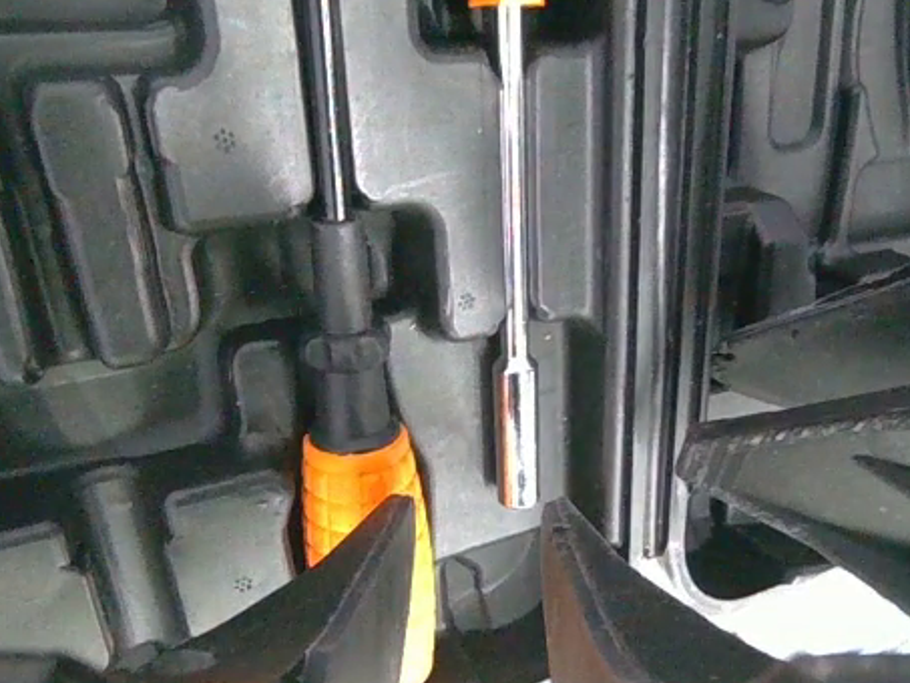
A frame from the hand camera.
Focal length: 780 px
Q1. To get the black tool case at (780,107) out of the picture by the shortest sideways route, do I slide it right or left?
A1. right

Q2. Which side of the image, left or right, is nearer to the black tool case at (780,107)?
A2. right

